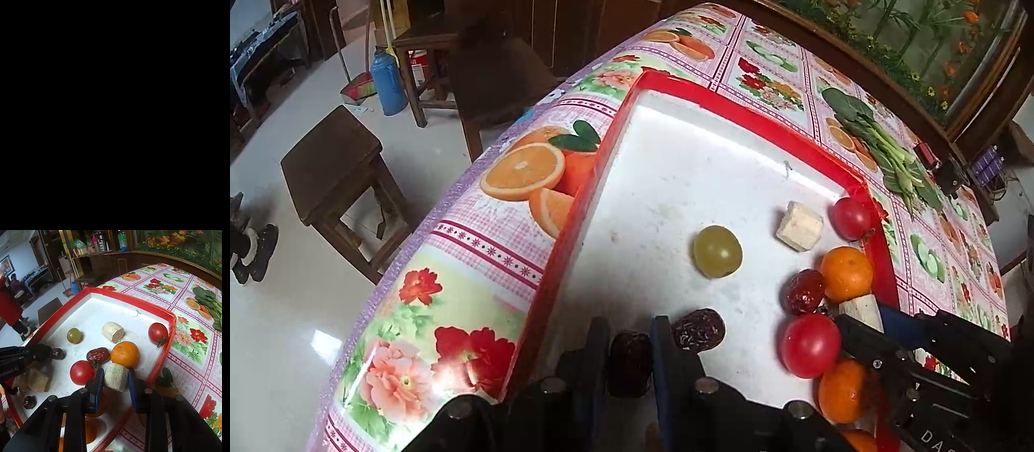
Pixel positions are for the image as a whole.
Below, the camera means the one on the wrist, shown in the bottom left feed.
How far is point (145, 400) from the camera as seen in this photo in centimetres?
7.0

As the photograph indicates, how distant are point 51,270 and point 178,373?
12.852ft

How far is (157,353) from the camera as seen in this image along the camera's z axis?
14.0cm

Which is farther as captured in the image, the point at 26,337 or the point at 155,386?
the point at 26,337

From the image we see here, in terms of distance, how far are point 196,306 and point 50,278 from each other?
13.335 feet

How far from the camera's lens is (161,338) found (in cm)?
12.8

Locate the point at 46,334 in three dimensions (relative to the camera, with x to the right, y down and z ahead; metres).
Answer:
(-0.131, -0.014, 0.184)

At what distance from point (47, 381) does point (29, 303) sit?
350.8cm

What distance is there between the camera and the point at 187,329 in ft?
0.511

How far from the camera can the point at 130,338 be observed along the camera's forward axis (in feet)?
0.528

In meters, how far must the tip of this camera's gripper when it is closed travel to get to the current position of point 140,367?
0.034

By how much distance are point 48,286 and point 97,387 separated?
392.5cm

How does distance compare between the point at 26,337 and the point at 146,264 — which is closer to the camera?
the point at 146,264

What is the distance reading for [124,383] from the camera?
0.358ft

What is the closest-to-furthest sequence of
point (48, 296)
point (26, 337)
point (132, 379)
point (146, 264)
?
point (132, 379) → point (146, 264) → point (26, 337) → point (48, 296)

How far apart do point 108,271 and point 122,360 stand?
140.7cm

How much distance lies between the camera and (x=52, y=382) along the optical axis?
0.445 feet

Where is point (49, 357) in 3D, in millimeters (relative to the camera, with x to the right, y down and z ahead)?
(-109, 28, 163)

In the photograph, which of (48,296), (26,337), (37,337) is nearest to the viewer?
(37,337)

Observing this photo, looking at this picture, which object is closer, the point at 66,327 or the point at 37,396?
the point at 37,396

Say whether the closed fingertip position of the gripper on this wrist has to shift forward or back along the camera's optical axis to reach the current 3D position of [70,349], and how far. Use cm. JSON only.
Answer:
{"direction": "forward", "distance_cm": 3.7}

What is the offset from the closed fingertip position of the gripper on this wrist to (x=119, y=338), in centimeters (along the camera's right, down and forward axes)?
(0.7, -4.3, 2.8)

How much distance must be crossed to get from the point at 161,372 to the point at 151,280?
0.916 ft

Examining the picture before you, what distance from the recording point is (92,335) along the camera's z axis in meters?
0.175

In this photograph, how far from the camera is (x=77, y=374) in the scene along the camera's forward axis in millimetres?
114

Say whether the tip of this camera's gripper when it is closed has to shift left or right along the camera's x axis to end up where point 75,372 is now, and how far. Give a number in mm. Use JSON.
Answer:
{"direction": "left", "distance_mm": 48}

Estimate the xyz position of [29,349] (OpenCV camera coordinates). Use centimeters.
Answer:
(-12.3, 1.2, 12.4)
